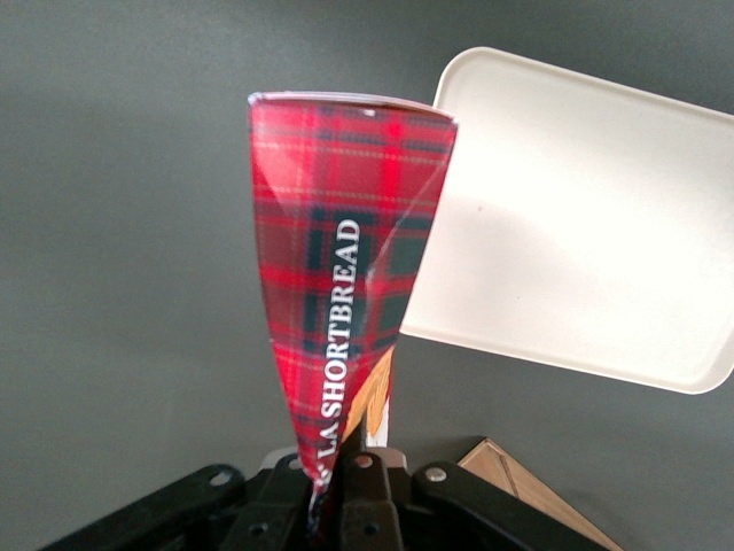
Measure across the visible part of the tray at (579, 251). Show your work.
Actual span: about 27.2 cm
Opposite edges: (557, 365), (615, 84)
Apparent span = sqrt((615 - 557)^2 + (365 - 84)^2) = 287 px
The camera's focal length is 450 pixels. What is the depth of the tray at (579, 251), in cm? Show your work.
Depth = focal length * actual span / apparent span = 450 * 27.2 / 287 = 42.6 cm
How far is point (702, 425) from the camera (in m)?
0.496
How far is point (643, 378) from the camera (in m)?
0.475
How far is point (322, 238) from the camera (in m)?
0.087
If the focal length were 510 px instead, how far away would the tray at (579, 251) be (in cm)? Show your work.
Depth = focal length * actual span / apparent span = 510 * 27.2 / 287 = 48.3 cm
